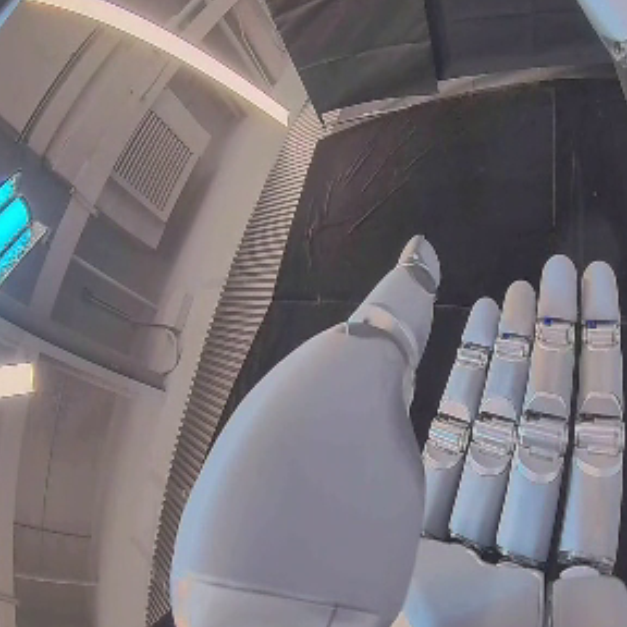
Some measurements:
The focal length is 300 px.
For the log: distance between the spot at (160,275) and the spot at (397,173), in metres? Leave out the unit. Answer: 1.85
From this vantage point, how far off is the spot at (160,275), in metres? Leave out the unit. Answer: 2.16
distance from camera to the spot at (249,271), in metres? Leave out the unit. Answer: 1.58
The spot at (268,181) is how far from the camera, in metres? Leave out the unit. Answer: 1.79
